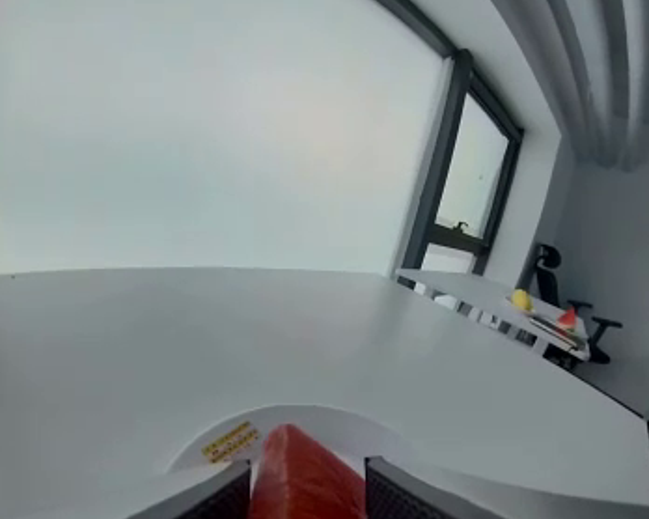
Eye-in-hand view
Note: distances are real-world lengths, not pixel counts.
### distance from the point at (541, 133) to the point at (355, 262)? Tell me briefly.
Looks like 5.3 feet.

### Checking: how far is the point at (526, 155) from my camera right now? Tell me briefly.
Estimated at 5.6 feet.

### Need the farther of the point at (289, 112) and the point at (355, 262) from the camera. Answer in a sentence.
The point at (355, 262) is the more distant one.

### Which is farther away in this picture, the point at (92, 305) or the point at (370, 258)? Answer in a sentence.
The point at (370, 258) is deeper.

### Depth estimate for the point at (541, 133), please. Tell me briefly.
Somewhere near 5.3 feet.

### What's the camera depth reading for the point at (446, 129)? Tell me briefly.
Estimated at 4.0 feet.

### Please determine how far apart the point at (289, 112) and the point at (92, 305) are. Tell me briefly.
Just about 2.6 feet.

